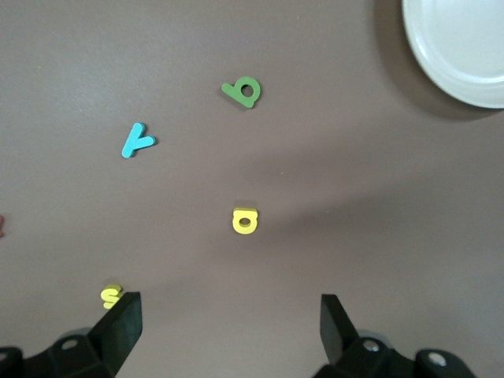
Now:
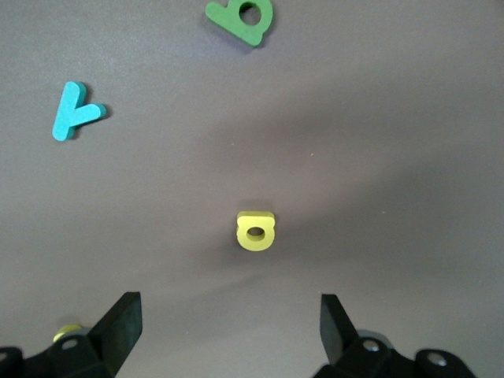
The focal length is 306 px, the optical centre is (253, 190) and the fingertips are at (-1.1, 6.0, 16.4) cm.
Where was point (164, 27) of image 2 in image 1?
[196, 94]
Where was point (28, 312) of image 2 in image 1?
[84, 274]
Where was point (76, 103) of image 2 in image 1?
[139, 135]
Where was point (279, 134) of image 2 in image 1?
[262, 160]
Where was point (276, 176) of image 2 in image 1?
[259, 185]
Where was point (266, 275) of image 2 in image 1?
[251, 251]
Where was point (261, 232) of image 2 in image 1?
[248, 221]
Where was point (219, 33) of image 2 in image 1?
[228, 99]
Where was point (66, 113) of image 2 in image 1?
[132, 141]
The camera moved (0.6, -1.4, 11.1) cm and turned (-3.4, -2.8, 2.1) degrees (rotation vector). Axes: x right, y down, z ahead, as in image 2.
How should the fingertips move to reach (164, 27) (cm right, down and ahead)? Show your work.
Same point in image 1: (196, 94)
Lens distortion: small
Without the rotation = (196, 94) rotated by (3.4, 2.8, -2.1) degrees = (206, 76)
Parallax in y = 76 - 27 = 49 px
Pixels from centre = 76 - 190 = -114 px
Depth = (focal length * move down - pixels from centre * move ahead) / parallax = (306 * (-1.4) - (-114) * 11.1) / 49 = (-428.4 - (-1265.4)) / 49 = 837 / 49 = 17.1 cm
Right of the camera ~ -5.1 cm
Down from the camera ~ -9.2 cm
From the fingertips = (right, down, depth) - fingertips = (-5.1, -9.2, 17.1) - (-1.1, 6.0, 16.4) = (-4.0, -15.2, 0.7) cm
Between the fingers? no
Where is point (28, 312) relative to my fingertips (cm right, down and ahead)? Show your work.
Same point in image 1: (84, 274)
Lens distortion: small
Without the rotation = (84, 274) rotated by (3.4, 2.8, -2.1) degrees = (108, 259)
Parallax in x = 108 - 28 = 80 px
Pixels from centre = 108 - 253 = -145 px
Depth = (focal length * move right - pixels from centre * move ahead) / parallax = (306 * 0.6 - (-145) * 11.1) / 80 = (183.6 - (-1609.5)) / 80 = 1793.1 / 80 = 22.4 cm
Right of the camera ~ -16.7 cm
Down from the camera ~ 9.1 cm
From the fingertips = (right, down, depth) - fingertips = (-16.7, 9.1, 22.4) - (-1.1, 6.0, 16.4) = (-15.6, 3.1, 6.0) cm
Between the fingers? no
